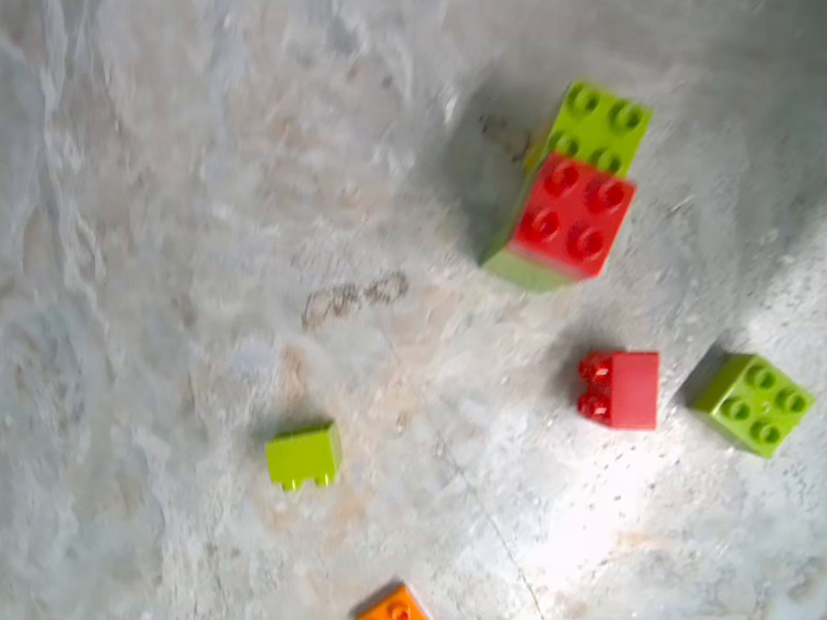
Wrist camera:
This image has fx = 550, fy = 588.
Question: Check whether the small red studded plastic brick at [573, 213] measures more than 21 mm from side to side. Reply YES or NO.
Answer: YES

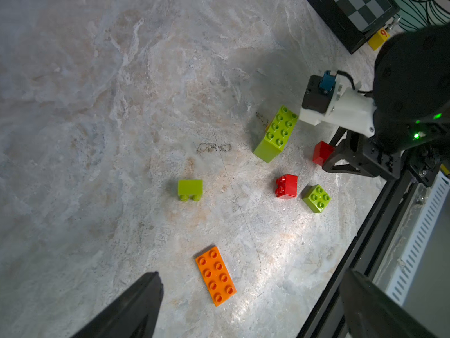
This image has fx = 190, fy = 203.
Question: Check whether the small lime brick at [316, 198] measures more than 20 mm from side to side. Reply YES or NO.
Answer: YES

